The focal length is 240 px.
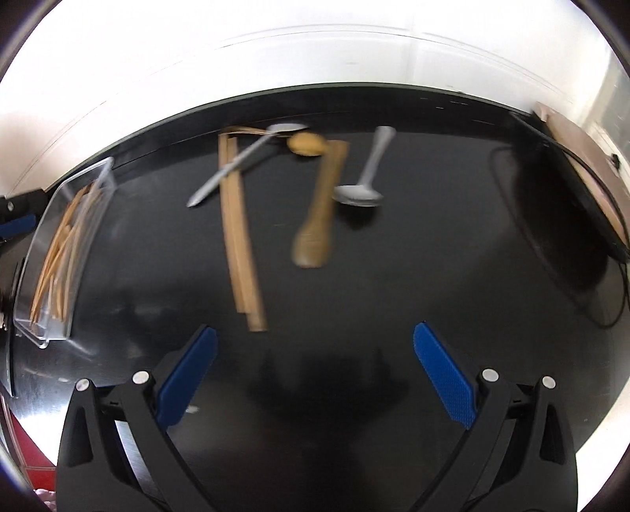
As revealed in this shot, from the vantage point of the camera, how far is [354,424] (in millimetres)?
135

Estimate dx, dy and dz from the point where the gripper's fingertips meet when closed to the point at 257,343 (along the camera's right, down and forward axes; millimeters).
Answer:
(-44, 26, 36)

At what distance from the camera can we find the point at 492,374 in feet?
0.209

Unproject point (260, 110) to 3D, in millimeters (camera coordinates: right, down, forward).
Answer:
(-77, -202, 284)

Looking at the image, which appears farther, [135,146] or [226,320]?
[135,146]

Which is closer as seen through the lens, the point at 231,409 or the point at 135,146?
the point at 231,409

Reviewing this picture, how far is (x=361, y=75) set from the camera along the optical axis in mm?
264

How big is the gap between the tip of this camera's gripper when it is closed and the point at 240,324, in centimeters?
7.3

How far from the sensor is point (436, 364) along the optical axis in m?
0.087

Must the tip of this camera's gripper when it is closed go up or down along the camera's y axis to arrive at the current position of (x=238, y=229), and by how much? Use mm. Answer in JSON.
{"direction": "up", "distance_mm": 62}

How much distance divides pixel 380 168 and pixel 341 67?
165mm

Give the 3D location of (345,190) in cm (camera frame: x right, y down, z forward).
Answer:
(2.8, -6.2, 21.9)

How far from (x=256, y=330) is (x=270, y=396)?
0.164 feet

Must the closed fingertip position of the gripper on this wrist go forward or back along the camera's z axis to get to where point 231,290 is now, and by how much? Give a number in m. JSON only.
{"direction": "forward", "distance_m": 0.055}

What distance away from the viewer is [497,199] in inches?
8.44

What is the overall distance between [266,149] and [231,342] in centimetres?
21.6

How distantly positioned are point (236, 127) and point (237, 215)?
16.6 cm

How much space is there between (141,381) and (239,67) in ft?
1.111

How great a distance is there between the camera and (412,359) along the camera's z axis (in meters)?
0.153

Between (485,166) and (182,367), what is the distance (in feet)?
1.163

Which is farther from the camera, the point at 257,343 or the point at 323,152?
the point at 323,152

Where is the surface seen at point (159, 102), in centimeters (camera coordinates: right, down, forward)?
(-22.9, -22.7, 24.5)

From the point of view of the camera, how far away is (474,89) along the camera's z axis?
0.264 metres

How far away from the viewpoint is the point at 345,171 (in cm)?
24.1

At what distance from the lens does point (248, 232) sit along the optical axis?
209 millimetres
